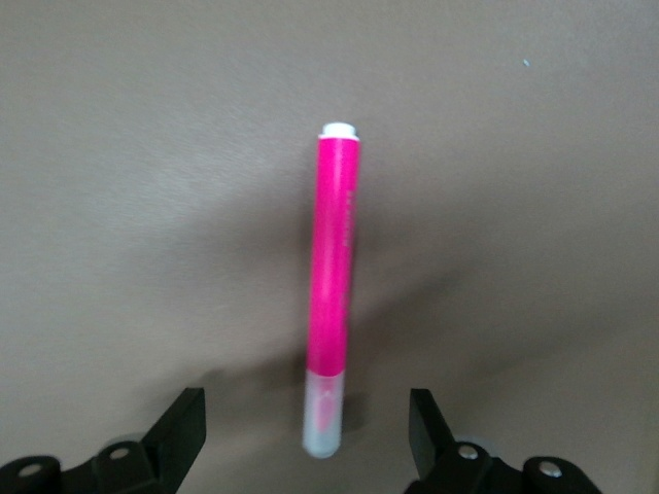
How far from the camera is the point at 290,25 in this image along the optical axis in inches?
5.78

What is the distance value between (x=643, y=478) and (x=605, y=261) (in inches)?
4.26

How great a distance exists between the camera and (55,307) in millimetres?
154

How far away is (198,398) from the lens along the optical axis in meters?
0.147

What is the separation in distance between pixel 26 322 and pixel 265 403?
99mm

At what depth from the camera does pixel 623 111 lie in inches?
6.40

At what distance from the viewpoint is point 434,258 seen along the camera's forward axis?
165 millimetres

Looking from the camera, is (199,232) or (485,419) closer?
(199,232)

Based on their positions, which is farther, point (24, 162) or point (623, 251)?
point (623, 251)

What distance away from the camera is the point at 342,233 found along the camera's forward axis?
0.484 ft

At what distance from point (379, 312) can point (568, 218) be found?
8.9 centimetres

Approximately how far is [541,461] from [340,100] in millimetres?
133

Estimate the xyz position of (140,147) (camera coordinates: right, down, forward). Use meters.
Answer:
(-0.072, -0.039, 0.149)

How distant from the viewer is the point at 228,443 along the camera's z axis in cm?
16.8

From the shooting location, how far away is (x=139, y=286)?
156mm

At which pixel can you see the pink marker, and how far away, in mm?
(335, 298), 151 mm

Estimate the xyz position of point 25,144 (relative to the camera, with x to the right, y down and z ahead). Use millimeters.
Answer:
(-113, -39, 145)
